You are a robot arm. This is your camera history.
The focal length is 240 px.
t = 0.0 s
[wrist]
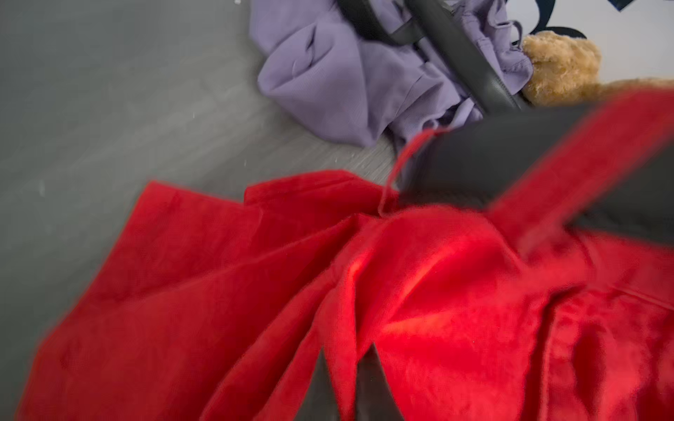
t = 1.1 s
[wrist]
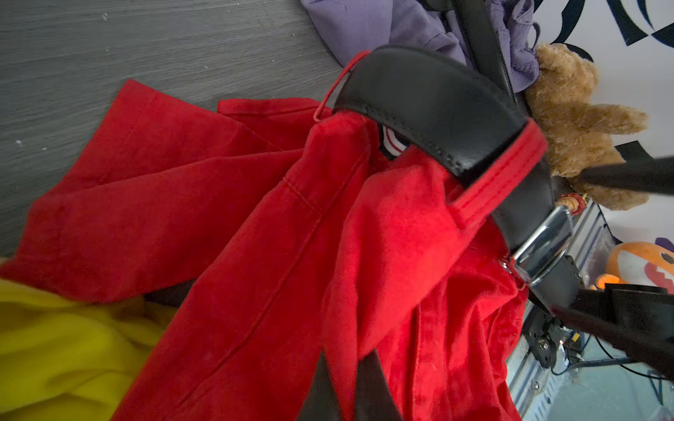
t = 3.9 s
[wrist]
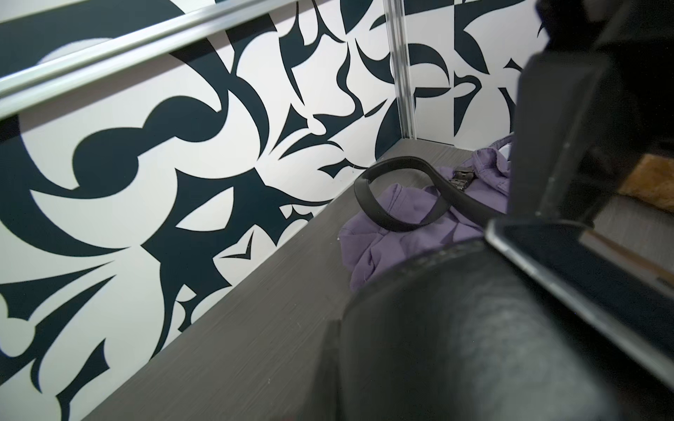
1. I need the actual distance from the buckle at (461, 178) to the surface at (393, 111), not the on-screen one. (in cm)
33.2
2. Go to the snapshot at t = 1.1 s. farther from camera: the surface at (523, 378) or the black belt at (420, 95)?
surface at (523, 378)
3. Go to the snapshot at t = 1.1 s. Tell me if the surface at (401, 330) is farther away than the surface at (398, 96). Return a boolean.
true
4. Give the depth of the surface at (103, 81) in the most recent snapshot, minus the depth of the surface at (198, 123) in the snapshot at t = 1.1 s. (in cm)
12.2
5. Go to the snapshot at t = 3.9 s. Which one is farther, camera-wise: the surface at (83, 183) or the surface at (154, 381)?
surface at (154, 381)
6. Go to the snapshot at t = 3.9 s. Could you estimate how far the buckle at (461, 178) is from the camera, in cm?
50.4
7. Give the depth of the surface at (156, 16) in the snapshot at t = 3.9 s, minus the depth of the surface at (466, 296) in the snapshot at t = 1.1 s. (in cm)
17.0
